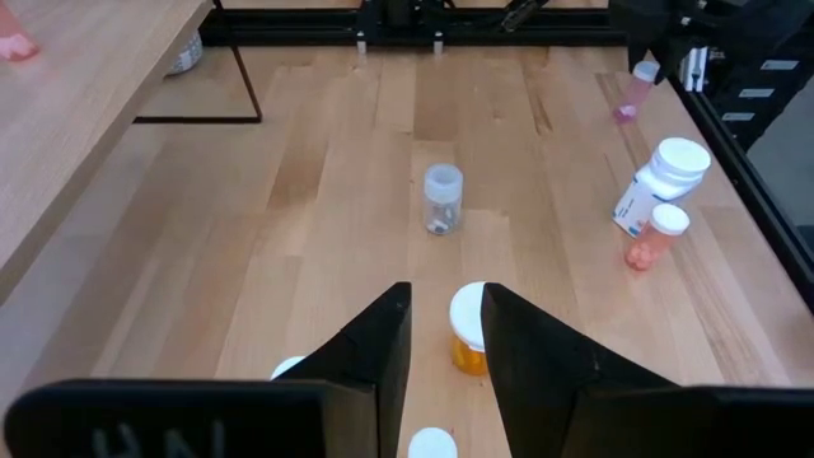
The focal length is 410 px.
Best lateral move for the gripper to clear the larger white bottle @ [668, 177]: left.
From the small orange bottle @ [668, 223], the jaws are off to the left as seen in the photo.
